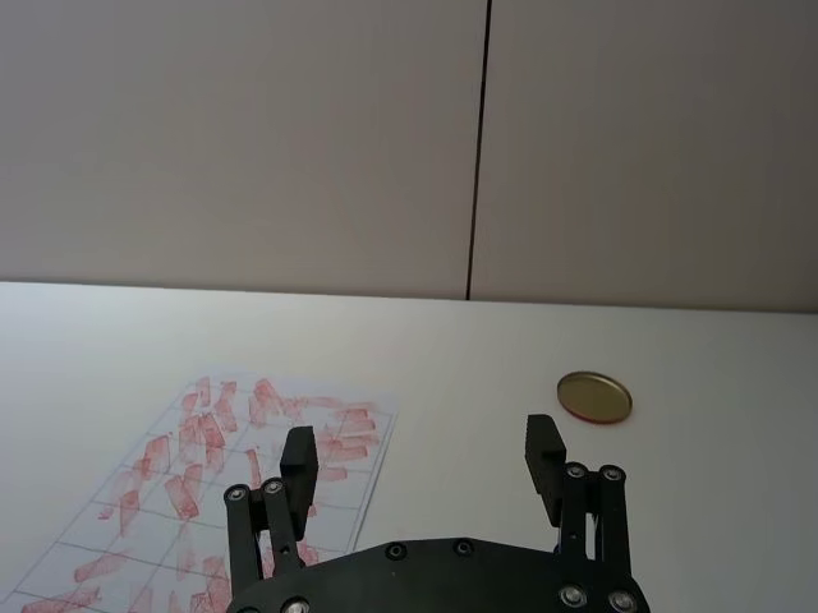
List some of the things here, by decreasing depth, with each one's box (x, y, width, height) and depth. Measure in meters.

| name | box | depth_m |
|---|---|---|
| gold jar lid | [557, 372, 76, 52] | 0.447 |
| white paper sheet | [0, 373, 396, 240] | 0.337 |

